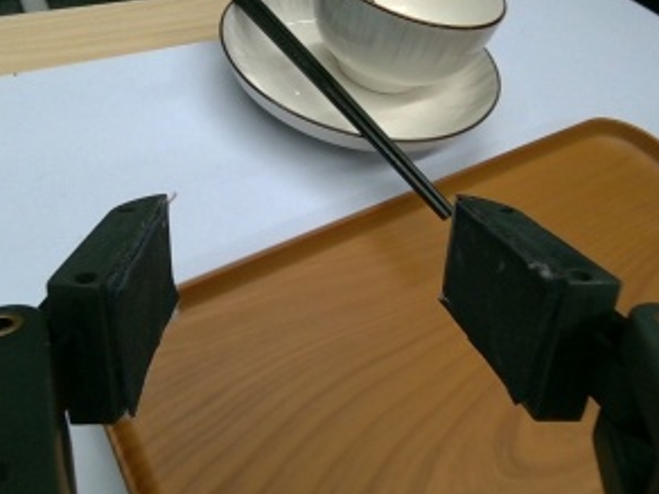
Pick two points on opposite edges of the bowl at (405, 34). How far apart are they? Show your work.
Actual size ~ 9.9 cm
Edge pixels: (319, 25), (497, 25)
Size in the image = 497 - 319 = 178 px
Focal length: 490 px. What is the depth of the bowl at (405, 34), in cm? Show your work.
Distance = focal length * actual size / size in the image = 490 * 9.9 / 178 = 27.3 cm
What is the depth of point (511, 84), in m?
0.369
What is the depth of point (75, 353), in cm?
7.3
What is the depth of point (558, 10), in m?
0.465
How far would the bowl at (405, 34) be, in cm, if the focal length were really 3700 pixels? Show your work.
Distance = focal length * actual size / size in the image = 3700 * 9.9 / 178 = 205.8 cm
